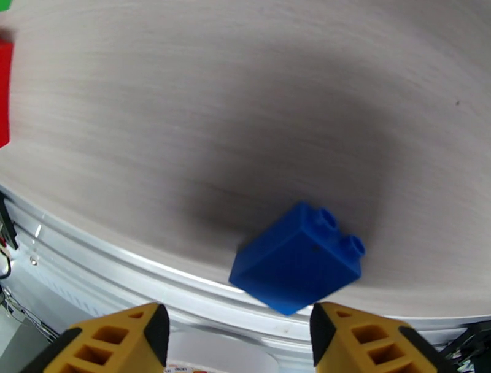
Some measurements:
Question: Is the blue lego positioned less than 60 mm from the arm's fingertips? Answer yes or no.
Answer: Yes.

